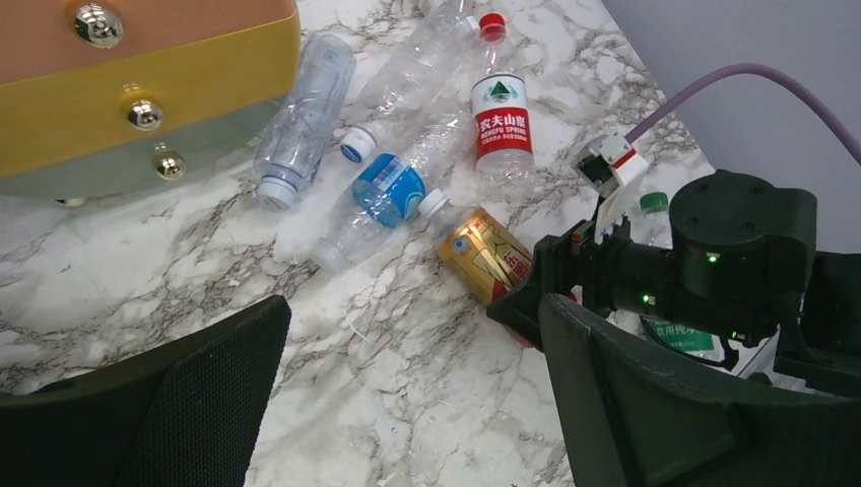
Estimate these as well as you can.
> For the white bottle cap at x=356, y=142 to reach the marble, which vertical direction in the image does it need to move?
down
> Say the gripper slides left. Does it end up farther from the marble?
nope
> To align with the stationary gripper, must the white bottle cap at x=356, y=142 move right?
yep
